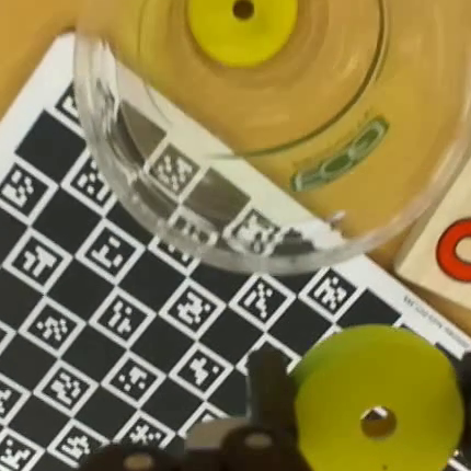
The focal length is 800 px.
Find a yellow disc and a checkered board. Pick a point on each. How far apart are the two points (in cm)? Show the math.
Yellow disc: pixel (244, 1), depth ≈ 27.4 cm
Checkered board: pixel (55, 341), depth ≈ 32.4 cm
Gap in the image plane ≈ 14.1 cm
Depth gap = 32.4 − 27.4 = 5.0 cm
Total distance = √(gap in the image plane² + depth gap²) = √(14.1² + 5.0²) = 15.0 cm
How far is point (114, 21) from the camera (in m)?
0.281
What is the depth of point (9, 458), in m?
0.344
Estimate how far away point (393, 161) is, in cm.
30.6
